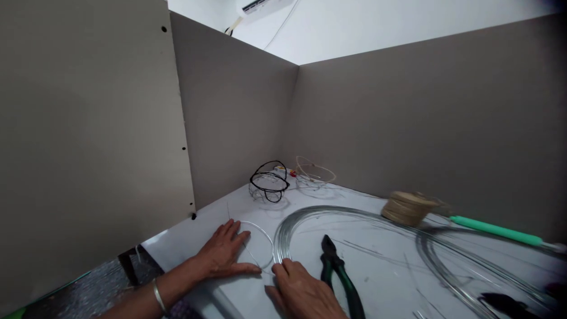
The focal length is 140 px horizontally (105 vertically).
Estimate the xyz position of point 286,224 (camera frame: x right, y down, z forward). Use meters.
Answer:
(0.004, 0.251, 0.468)

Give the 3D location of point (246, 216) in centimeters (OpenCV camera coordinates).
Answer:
(-11.1, 23.7, 44.6)

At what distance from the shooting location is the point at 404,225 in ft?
2.02

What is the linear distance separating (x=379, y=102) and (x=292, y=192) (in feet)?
2.39

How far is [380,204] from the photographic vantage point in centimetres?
70.2

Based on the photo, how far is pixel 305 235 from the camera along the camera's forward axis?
0.45 meters

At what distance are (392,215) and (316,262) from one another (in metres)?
0.33

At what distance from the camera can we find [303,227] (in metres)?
0.48

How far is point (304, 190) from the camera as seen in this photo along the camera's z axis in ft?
2.28

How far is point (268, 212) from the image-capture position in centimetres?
49.4

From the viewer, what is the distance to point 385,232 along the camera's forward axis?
0.56 meters

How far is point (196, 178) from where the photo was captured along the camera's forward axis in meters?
0.35

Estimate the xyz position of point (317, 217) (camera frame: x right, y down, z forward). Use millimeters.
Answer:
(90, 239, 536)

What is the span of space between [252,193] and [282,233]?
0.633 ft

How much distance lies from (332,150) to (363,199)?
1.014ft

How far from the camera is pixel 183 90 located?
0.738ft
